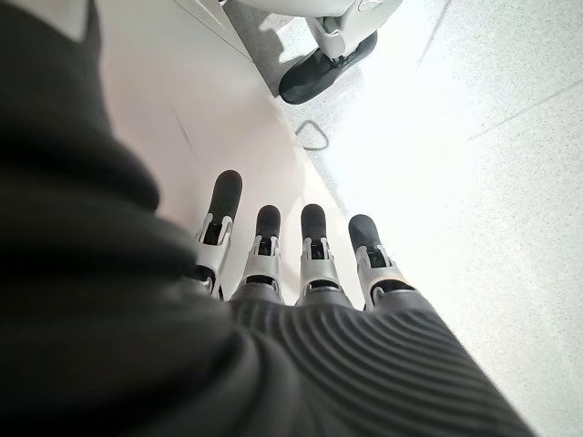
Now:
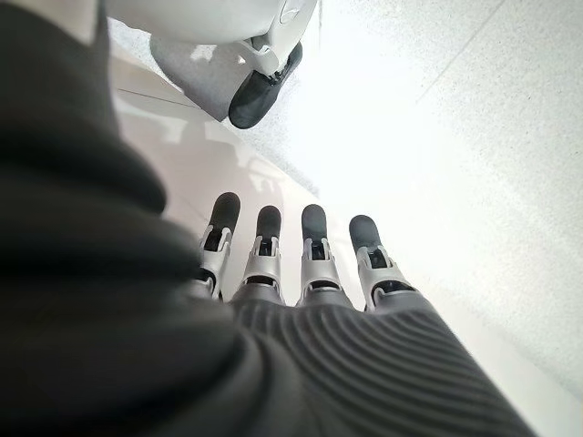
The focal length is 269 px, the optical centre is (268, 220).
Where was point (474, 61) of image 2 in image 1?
[547, 119]
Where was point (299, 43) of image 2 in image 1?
[374, 33]
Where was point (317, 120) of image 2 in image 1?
[362, 119]
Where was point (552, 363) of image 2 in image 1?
out of view
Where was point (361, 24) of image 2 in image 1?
[446, 37]
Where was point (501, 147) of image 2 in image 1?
[537, 218]
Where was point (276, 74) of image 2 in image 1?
[340, 58]
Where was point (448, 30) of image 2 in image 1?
[534, 77]
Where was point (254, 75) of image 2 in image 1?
[317, 53]
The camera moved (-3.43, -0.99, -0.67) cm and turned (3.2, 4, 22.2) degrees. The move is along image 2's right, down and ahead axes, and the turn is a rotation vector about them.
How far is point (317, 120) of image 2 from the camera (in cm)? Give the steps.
Same point in image 1: (362, 119)
Lens distortion: small
Without the rotation = (362, 119) rotated by (-3.2, -4, -22.2) degrees = (300, 114)
Parallax in x = 300 - 317 = -17 px
Pixels from centre = 300 - 268 = 32 px
Depth = (focal length · move right - pixels from centre · move ahead) / parallax = (269 · (-3.43) - 32 · (-0.67)) / (-17) = (-922.67 - (-21.44)) / (-17) = -901.23 / (-17) = 53.0 cm
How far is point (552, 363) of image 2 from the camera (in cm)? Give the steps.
Same point in image 1: out of view, so can't triangulate
Depth by eye ≈ 60.5 cm
